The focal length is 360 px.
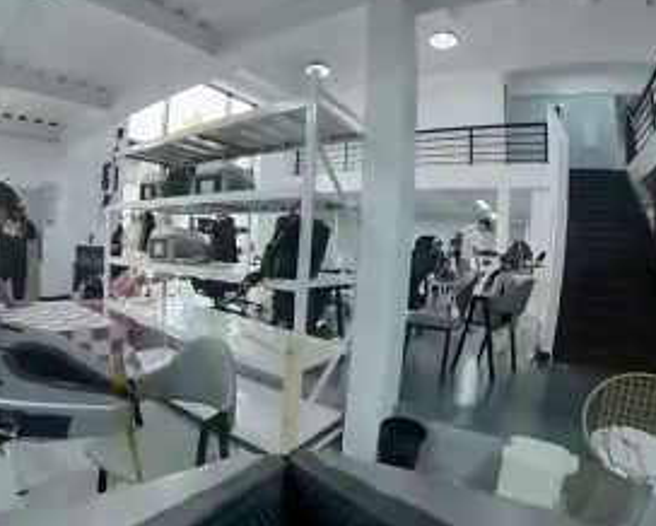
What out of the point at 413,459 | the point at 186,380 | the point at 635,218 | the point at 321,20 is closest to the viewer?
the point at 186,380

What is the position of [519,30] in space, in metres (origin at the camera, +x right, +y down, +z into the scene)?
(3.361, -3.998, 5.372)

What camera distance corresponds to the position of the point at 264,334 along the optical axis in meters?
2.331

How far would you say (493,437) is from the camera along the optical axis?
1709 mm

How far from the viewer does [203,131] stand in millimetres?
2008

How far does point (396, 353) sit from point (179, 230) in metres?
1.606

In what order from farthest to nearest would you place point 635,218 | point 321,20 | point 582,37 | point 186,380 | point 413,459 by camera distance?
1. point 582,37
2. point 635,218
3. point 321,20
4. point 413,459
5. point 186,380

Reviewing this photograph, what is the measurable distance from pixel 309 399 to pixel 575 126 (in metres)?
8.106

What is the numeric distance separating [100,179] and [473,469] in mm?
5990

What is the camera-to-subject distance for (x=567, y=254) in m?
3.101

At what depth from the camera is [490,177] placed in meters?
6.831

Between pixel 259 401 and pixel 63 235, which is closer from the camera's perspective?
pixel 259 401

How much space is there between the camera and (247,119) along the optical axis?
1833mm

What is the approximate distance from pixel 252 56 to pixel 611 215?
5.171 meters

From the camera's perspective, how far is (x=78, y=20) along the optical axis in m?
2.149

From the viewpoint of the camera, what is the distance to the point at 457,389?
7.778ft

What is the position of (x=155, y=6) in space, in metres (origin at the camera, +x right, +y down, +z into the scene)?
(-1.199, -1.854, 2.130)

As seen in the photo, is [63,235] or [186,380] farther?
[63,235]

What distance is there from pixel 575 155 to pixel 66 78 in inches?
343.17

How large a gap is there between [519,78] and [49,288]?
965.3cm

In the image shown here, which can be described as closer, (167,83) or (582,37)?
(167,83)

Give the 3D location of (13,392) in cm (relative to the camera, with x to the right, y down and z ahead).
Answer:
(-18.4, 7.7, 16.4)

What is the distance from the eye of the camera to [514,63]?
641.0 centimetres
